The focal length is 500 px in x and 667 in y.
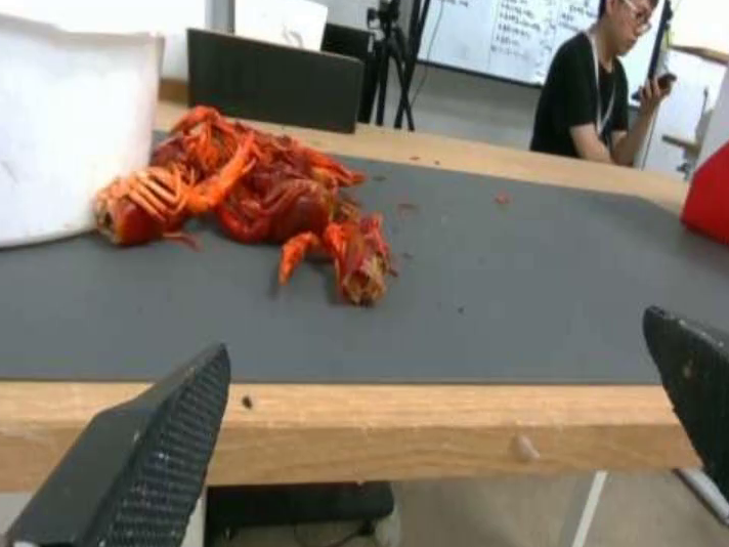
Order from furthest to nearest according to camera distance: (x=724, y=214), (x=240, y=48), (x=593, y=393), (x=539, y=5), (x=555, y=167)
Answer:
(x=539, y=5) → (x=555, y=167) → (x=240, y=48) → (x=724, y=214) → (x=593, y=393)

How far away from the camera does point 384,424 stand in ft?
0.652

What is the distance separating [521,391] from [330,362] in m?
0.091

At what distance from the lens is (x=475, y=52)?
2.565 meters

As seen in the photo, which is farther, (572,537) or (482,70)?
(482,70)

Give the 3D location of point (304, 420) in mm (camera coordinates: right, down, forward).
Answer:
(-23, 43, 194)

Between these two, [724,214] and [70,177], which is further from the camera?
[724,214]

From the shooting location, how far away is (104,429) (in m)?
0.087

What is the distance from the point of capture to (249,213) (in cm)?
33.2

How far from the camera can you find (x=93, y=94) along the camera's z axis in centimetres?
26.5

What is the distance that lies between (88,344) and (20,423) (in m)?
0.042

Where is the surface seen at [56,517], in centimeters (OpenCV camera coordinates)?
(-4.3, 2.6, 7.0)

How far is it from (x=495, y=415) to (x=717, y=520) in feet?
5.419

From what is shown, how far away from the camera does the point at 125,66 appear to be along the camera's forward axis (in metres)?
0.276

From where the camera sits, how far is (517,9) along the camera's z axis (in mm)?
2554

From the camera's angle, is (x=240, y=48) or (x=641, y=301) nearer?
(x=641, y=301)

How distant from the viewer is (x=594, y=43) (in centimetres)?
195.7

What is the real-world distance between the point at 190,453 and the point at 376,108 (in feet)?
7.390

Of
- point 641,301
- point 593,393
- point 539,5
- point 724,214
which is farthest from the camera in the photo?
point 539,5

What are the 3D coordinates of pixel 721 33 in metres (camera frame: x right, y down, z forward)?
(2.119, -1.070, 2.842)

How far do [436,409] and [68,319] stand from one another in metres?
0.164

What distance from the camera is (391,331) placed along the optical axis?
10.11 inches

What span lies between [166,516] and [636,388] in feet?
0.778
